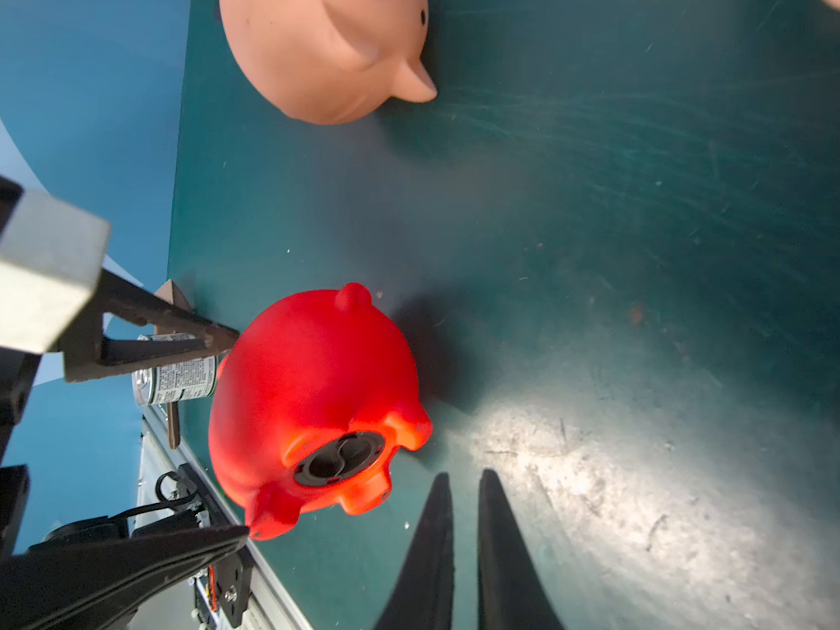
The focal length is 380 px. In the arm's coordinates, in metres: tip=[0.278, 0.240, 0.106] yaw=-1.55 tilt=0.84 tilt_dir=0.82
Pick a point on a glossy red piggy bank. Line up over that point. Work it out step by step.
Glossy red piggy bank: at (316, 415)
Going straight down, the gripper lands at: (590, 424)
Offset right in the image ≈ -0.089 m
Offset up in the image ≈ 0.005 m
Image right, in the arm's axes = (cos(yaw), sin(yaw)) = (cos(-1.55), sin(-1.55)) = (0.021, -1.000)
Image up, in the arm's axes = (-sin(yaw), cos(yaw)) = (1.000, 0.021)
Move = offset right × image right + offset up × image up = -0.089 × (0.021, -1.000) + 0.005 × (1.000, 0.021) = (0.003, 0.089) m
Goal = tip + move = (0.278, 0.240) + (0.003, 0.089) = (0.281, 0.329) m
Distance to move = √(0.003² + 0.089²) = 0.089 m
Lined up before the move (within 0.02 m)? 0.089 ≥ 0.02, so no
